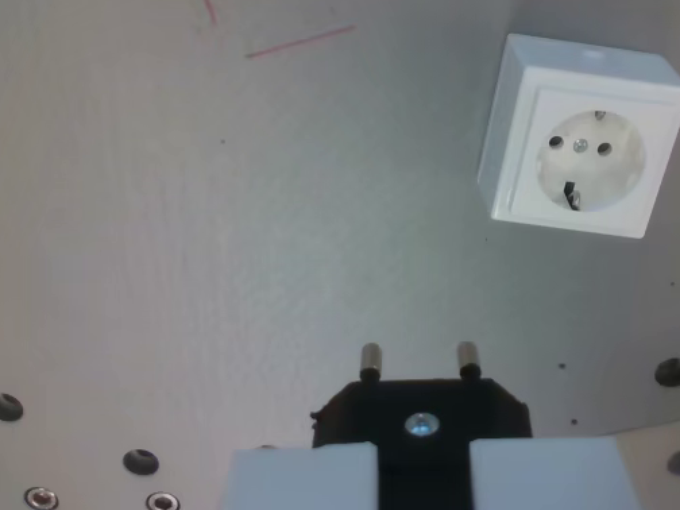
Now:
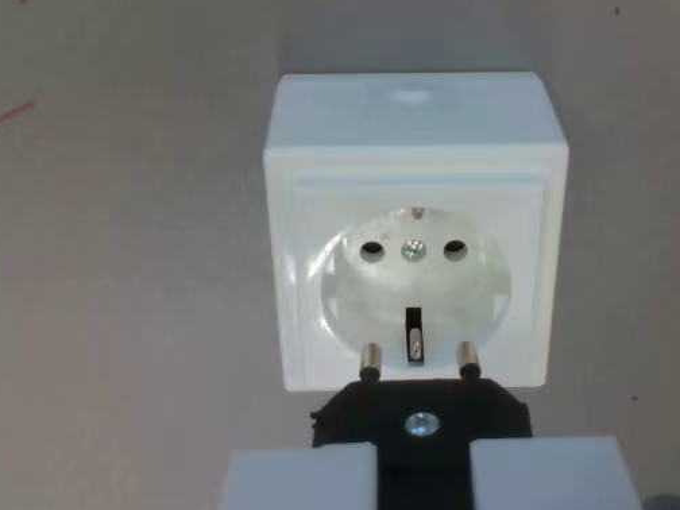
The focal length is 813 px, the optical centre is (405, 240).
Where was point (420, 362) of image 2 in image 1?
[578, 210]
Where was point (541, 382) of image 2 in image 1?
[641, 236]
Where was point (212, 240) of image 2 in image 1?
[433, 133]
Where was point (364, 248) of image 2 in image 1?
[551, 141]
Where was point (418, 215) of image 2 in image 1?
[600, 117]
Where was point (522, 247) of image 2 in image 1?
[656, 144]
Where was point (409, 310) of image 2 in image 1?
[567, 183]
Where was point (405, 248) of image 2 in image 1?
[575, 144]
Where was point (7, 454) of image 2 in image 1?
[254, 262]
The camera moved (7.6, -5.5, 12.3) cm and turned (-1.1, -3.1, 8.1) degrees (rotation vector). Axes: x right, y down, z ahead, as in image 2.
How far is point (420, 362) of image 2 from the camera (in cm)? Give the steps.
Match in image 1: (578, 210)
Lens distortion: small
Corrected for the turn = (578, 210) rotated by (1.1, 3.1, -8.1) degrees = (617, 166)
Parallax in x = 617 - 420 = 197 px
Pixels from centre = 617 - 405 = 212 px
Depth = (focal length · move right - pixels from centre · move ahead) / parallax = (813 · 7.6 - 212 · 12.3) / 197 = (6178.8 - 2607.6) / 197 = 3571.2 / 197 = 18.1 cm
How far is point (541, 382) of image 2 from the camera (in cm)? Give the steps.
Match in image 1: (641, 236)
Lens distortion: small
Corrected for the turn = (641, 236) rotated by (1.1, 3.1, -8.1) degrees = (685, 183)
Parallax in y = 183 - 382 = -199 px
Pixels from centre = 183 - 240 = -57 px
Depth = (focal length · move down - pixels from centre · move ahead) / parallax = (813 · (-5.5) - (-57) · 12.3) / (-199) = (-4471.5 - (-701.1)) / (-199) = -3770.4 / (-199) = 18.9 cm
